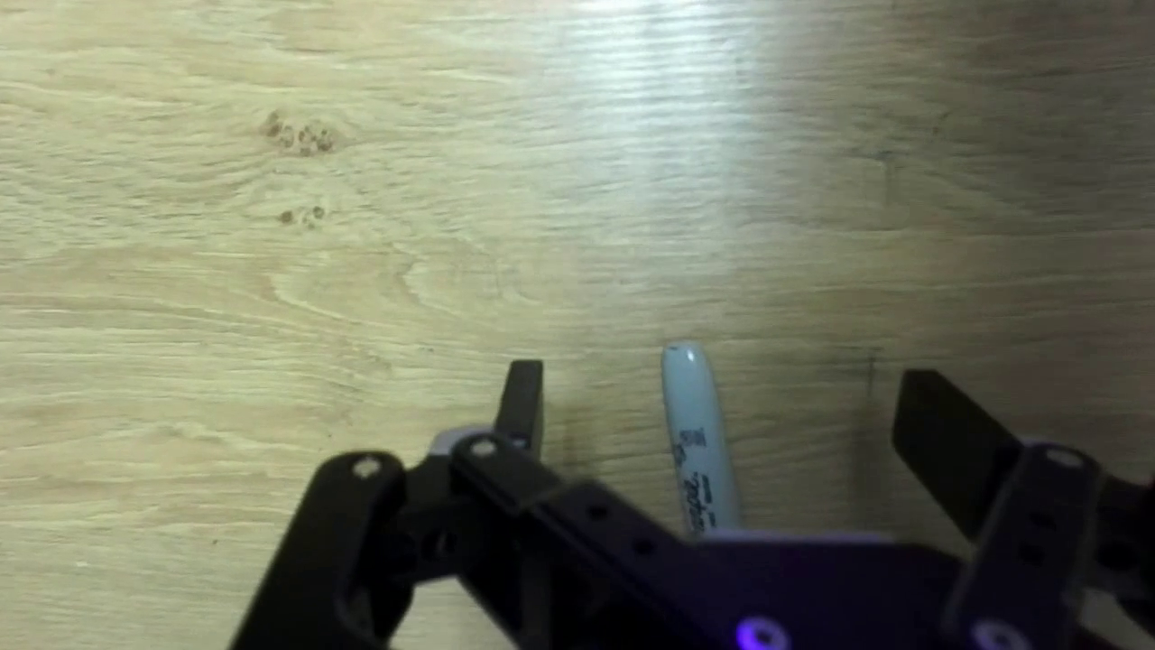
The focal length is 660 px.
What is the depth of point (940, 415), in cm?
13.8
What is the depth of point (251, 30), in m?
0.219
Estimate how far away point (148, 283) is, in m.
0.238
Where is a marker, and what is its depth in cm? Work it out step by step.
Pixel: (711, 508)
Opposite edges: (678, 342), (716, 529)
Size in pixels = √((716 - 678)² + (529 - 342)²) = 191 px
True size ≈ 6.0 cm
Distance = focal length · true size / size in pixels = 660 · 6.0 / 191 = 20.7 cm
